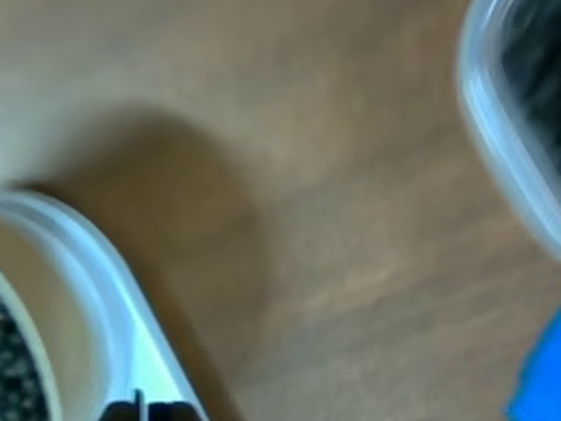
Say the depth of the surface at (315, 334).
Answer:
~33.5 centimeters
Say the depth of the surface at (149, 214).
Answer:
~34.7 centimeters
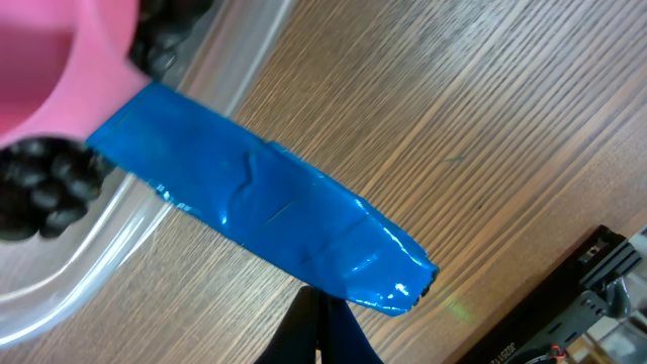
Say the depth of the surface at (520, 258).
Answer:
~26.5 centimeters
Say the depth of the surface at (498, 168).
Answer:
~21.0 centimeters
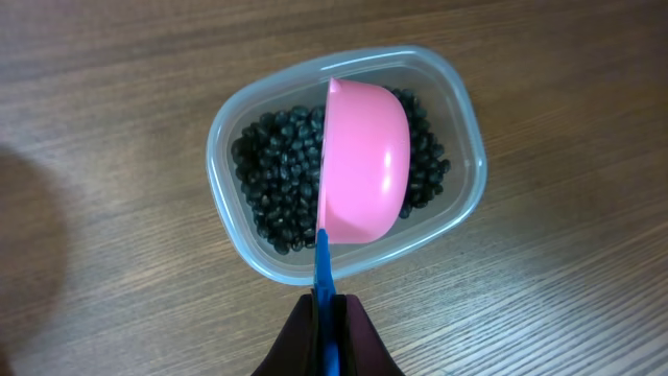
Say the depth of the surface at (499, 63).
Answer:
~30.6 centimeters
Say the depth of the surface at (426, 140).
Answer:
~23.3 centimeters
